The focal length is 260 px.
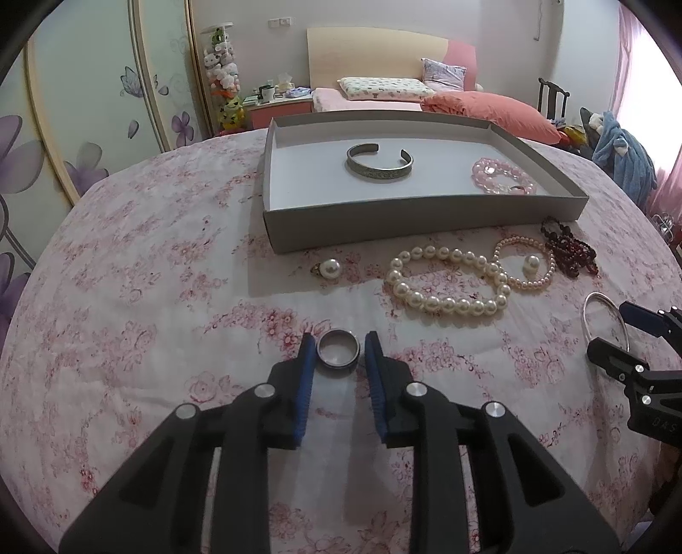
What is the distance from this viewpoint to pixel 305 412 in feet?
0.245

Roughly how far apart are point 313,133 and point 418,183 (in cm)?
15.2

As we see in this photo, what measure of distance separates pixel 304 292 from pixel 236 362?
56 mm

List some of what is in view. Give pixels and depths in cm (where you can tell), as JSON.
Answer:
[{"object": "small-pearl strand", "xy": [526, 264]}, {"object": "pink bead bracelet", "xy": [503, 177]}, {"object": "silver cuff", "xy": [379, 162], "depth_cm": 25.0}, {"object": "dark metal ring", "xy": [338, 353]}]

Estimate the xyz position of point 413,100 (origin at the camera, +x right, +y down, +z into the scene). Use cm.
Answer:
(50.8, -123.4, 146.9)

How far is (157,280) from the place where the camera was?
0.158 m

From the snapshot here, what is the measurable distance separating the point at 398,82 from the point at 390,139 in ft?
6.037

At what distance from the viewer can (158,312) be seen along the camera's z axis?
0.141 meters

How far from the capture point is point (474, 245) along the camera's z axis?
175mm

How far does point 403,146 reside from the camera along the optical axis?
0.918 feet

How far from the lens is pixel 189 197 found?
0.738ft

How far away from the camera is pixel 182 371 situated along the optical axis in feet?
0.385

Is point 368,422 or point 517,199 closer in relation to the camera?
point 368,422

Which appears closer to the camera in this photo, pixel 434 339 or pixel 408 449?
pixel 408 449

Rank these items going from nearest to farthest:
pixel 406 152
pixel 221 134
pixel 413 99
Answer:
pixel 406 152 < pixel 413 99 < pixel 221 134

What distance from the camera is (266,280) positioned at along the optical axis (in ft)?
0.516

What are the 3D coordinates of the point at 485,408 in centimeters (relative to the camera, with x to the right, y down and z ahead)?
(4.4, 3.9, 6.3)

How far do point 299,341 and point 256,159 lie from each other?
0.751 feet
